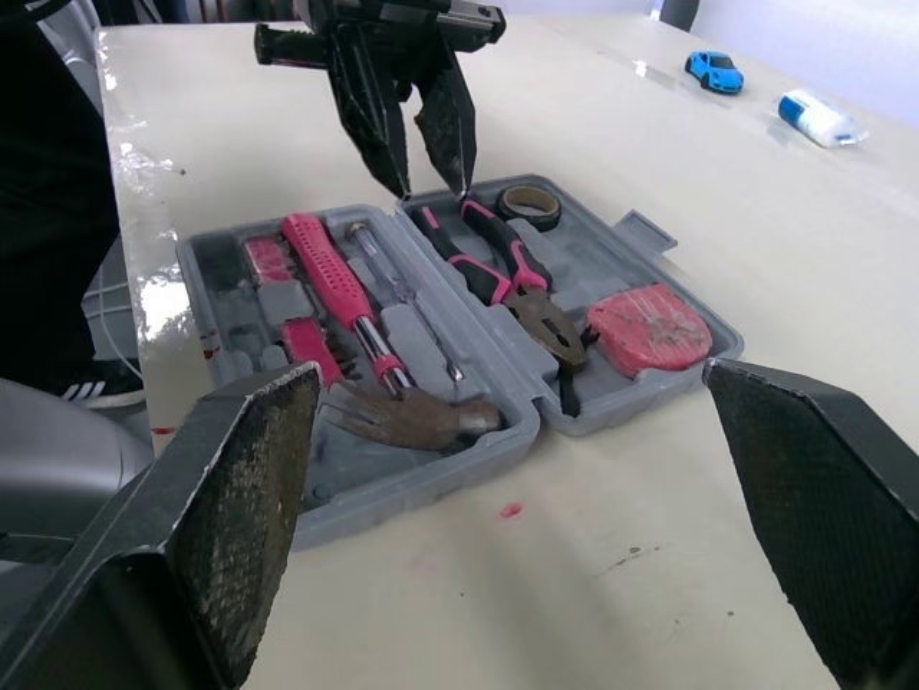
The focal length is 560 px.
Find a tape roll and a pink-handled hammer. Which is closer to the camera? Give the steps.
Tape roll: at (529, 203), depth ≈ 37.1 cm
Pink-handled hammer: at (341, 299), depth ≈ 28.2 cm
Compare the depths: 28.2 < 37.1
Closer to the camera: pink-handled hammer
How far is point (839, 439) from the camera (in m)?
0.067
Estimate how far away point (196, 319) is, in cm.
26.6
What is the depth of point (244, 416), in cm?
7.1
